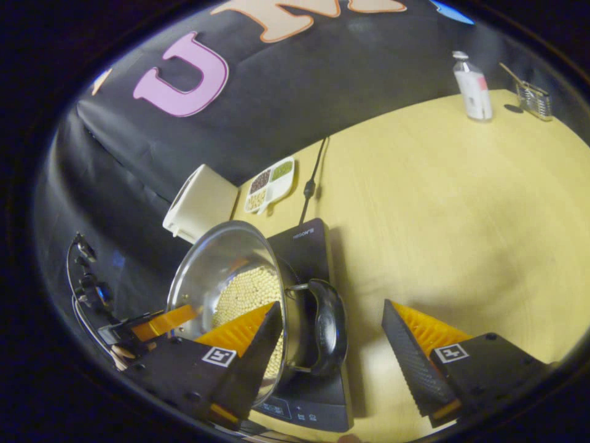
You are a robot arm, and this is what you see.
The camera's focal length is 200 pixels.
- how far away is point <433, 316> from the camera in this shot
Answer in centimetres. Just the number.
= 15.0
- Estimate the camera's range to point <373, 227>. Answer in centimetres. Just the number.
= 26.4
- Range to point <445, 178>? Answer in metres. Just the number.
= 0.222
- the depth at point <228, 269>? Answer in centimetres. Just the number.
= 29.7
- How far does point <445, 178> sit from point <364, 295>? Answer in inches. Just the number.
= 8.9
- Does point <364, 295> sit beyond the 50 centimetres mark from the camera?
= No
